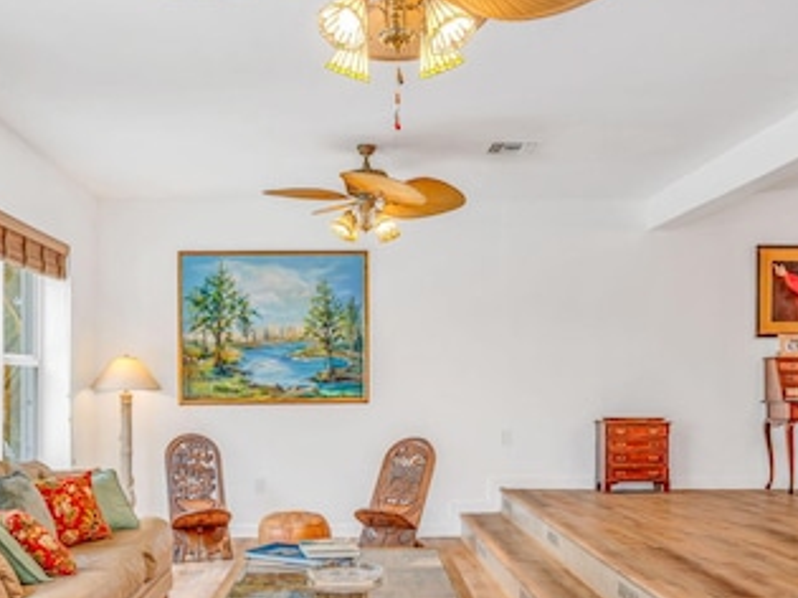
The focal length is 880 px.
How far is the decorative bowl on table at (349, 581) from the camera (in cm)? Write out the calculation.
Edges: (306, 577), (383, 577)
Physical size ≈ 32.4 cm
Apparent size = 383 − 306 = 77 px
Distance from the camera = focal length × physical size ÷ apparent size = 880 × 32.4 ÷ 77 = 370.3 cm
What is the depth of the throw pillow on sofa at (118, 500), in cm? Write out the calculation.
Edges: (96, 469), (128, 530)
Physical size ≈ 38.3 cm
Apparent size = √((128 − 96)² + (530 − 469)²) = 69 px
Distance from the camera = focal length × physical size ÷ apparent size = 880 × 38.3 ÷ 69 = 488.5 cm
